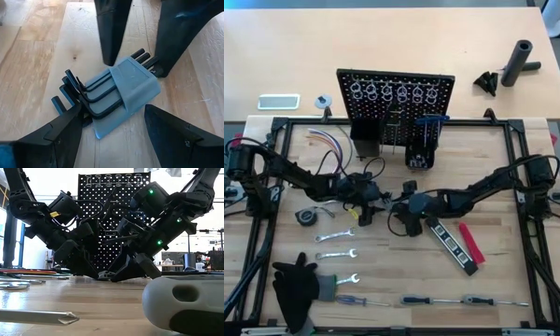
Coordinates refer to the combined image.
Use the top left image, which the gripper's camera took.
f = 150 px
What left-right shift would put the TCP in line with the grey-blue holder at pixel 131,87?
0.01 metres right

